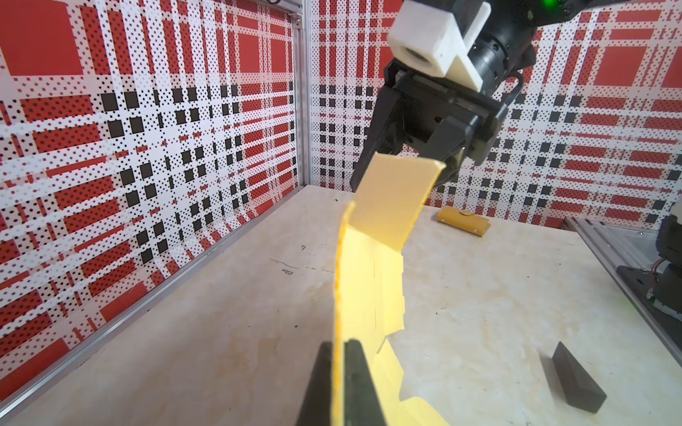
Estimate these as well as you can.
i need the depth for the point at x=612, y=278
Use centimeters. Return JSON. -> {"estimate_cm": 51.3}
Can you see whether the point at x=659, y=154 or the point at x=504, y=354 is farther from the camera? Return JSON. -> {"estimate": "point at x=659, y=154"}
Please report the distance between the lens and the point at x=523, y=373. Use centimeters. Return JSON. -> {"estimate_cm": 35.1}
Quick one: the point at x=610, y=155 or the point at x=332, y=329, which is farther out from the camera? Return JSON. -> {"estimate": "point at x=610, y=155"}
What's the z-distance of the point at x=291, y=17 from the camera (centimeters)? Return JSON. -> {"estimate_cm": 69.8}
